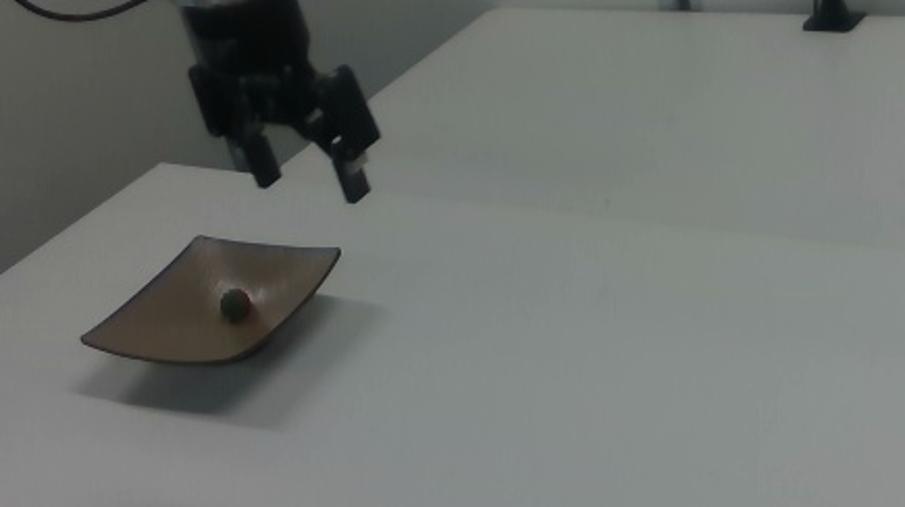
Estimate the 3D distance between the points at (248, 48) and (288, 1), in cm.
4.3
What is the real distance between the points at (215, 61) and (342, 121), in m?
0.10
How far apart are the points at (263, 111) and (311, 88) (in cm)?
5.4
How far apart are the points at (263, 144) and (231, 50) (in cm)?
12.5
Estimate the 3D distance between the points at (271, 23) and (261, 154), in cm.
14.3
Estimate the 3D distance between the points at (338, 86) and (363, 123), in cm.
3.6
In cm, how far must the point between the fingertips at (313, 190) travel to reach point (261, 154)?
5.1
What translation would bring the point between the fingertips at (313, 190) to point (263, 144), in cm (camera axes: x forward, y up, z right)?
0.9, 3.6, -4.0
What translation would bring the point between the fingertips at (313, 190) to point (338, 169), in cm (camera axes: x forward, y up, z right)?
-5.0, 1.1, 2.8
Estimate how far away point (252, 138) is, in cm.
95.7
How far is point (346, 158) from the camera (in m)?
0.90
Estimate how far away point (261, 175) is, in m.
0.97
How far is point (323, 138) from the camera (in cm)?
89.2
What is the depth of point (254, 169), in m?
0.96
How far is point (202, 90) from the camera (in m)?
0.93
